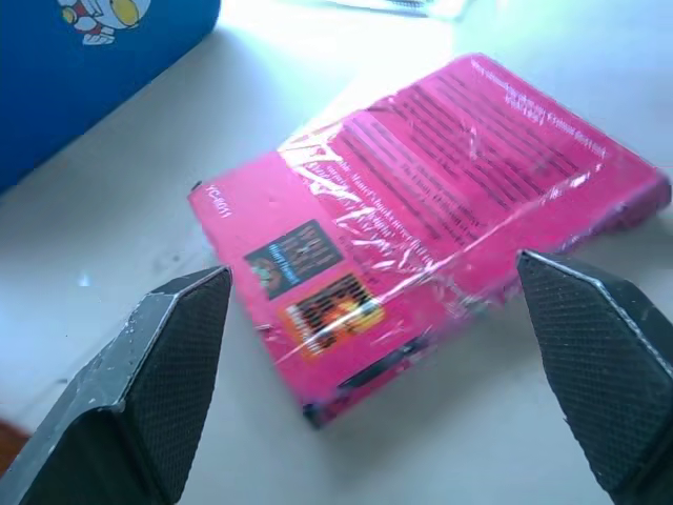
**Question:** Depth check: which is nearer the camera, the point at x=345, y=158 or the point at x=278, y=314?
**Answer:** point at x=278, y=314

**Question:** the camera and the point at x=613, y=167 less than 25 centimetres apart? (yes/no)
**Answer:** Yes

**Question:** What's the depth to the point at x=375, y=67? Measure in cm. Digits only.
**Answer:** 31.4

**Question:** From where this photo was taken, how far away is the point at x=473, y=96? Measure in cm. Digits only.
**Answer:** 23.9

**Question:** Which object lies further away from the lens, the point at x=305, y=385 or the point at x=318, y=208?
**Answer:** point at x=318, y=208

**Question:** How far is the point at x=278, y=314 located from the point at x=305, y=385? Measure in cm. Digits only.
**Answer:** 3.4

